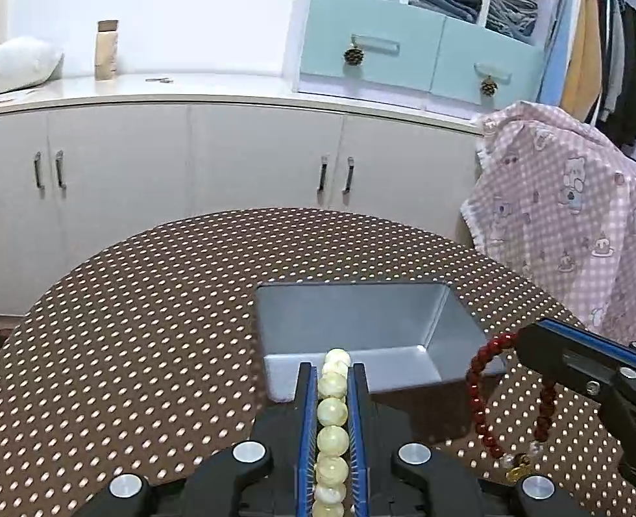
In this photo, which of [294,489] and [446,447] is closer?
[294,489]

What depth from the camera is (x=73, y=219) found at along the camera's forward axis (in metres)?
0.927

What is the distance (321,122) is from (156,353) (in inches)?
30.69

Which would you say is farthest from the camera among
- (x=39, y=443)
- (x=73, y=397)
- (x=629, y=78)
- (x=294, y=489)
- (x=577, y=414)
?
(x=629, y=78)

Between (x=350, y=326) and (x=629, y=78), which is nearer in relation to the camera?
(x=350, y=326)

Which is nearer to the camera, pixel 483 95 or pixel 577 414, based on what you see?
pixel 577 414

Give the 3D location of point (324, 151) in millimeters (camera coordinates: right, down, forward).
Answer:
(16, -266, 969)

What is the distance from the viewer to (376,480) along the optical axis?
7.0 centimetres

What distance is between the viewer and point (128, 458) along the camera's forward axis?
0.195 m

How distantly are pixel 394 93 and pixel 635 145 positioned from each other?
0.954 meters

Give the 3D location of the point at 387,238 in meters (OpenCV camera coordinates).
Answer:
(0.082, -0.025, 0.475)

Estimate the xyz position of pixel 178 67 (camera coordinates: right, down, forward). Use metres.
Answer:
(-0.478, -0.655, 1.206)

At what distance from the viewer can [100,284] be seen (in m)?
0.326

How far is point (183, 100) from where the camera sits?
2.769 ft

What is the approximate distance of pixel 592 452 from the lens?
0.227 meters

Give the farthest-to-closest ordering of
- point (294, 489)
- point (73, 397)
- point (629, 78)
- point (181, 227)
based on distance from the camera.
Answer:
point (629, 78) > point (181, 227) > point (73, 397) > point (294, 489)

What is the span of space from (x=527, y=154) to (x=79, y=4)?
1.500 metres

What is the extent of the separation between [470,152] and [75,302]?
1.020 meters

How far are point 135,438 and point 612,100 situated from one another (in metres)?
1.498

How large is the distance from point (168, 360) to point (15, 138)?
3.023 feet

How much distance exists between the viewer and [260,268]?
0.384 m

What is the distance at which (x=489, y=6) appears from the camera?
0.907 m

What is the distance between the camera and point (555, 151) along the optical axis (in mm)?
831
